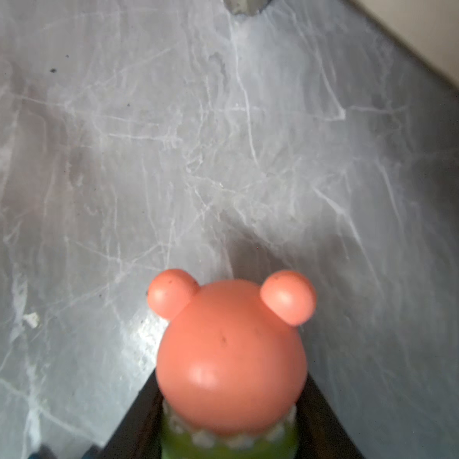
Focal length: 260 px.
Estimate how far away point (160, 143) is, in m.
0.11
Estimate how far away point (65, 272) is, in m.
0.11
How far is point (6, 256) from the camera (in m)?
0.12
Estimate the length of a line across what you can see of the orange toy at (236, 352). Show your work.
Real size ≈ 3.9 cm
Endpoints: (158, 352), (305, 353)
Size in pixels = √((305 − 158)² + (353 − 352)²) = 147 px
